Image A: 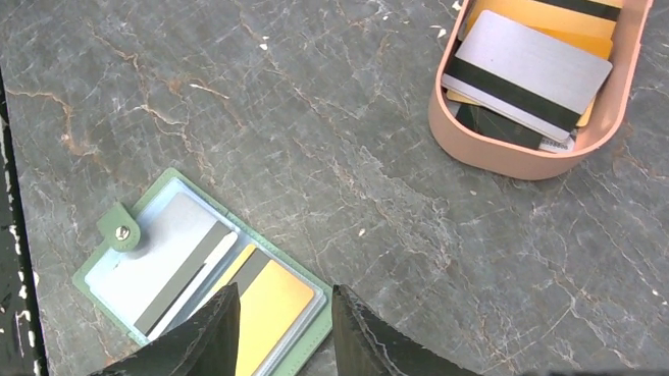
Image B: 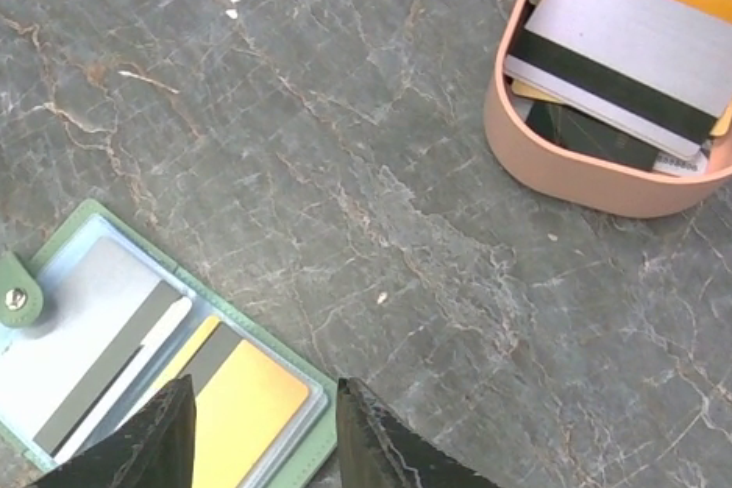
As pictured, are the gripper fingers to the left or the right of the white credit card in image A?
left
